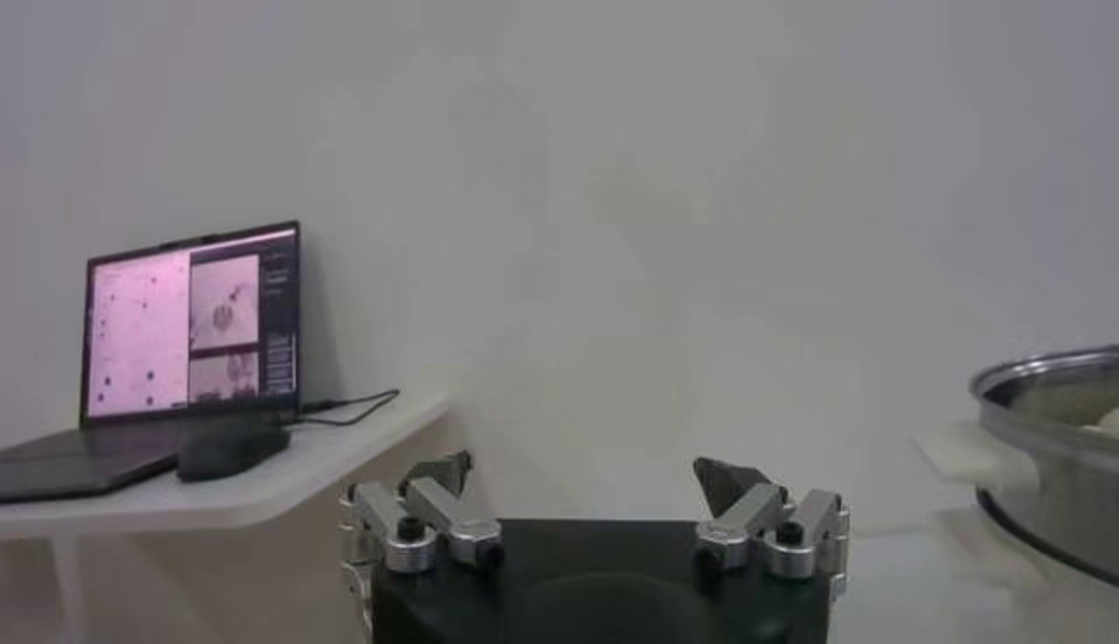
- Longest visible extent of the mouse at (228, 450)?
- 0.097 metres
